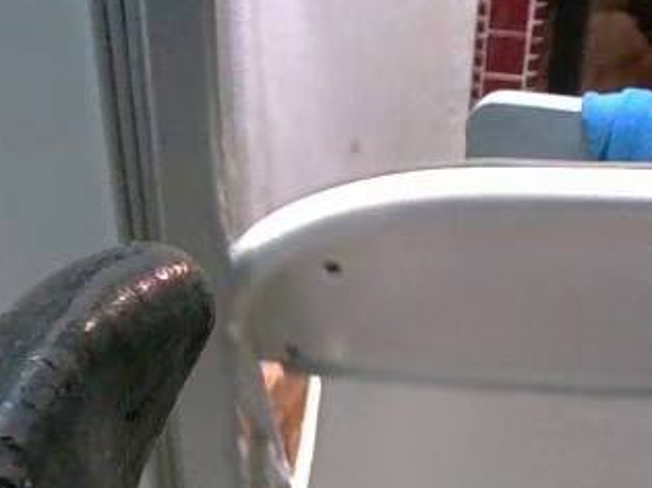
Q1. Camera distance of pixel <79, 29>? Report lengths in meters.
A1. 0.243

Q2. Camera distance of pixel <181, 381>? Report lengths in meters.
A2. 0.095

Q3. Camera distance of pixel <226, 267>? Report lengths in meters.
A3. 0.305

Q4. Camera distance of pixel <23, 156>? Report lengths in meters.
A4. 0.268

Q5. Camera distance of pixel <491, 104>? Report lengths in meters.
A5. 0.805

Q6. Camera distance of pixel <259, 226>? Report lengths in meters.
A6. 0.302

